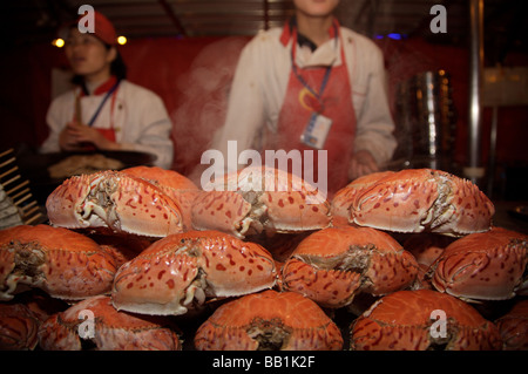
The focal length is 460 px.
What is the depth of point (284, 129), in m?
1.511
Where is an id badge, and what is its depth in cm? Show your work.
Position in the image: (316, 130)
Edge pixels: (310, 145), (323, 116)
Apparent span = sqrt((323 - 310)^2 + (145 - 116)^2) = 32 px
Real span ≈ 10.3 cm
Distance from the camera = focal length * real span / apparent span = 460 * 10.3 / 32 = 148.1 cm
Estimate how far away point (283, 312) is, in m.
0.727
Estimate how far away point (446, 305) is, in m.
0.728
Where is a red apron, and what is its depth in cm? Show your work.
Position in the image: (323, 107)
Edge pixels: (295, 29), (330, 196)
Apparent span = sqrt((330 - 295)^2 + (196 - 29)^2) = 171 px
Real span ≈ 56.5 cm
Distance from the camera = focal length * real span / apparent span = 460 * 56.5 / 171 = 152.0 cm
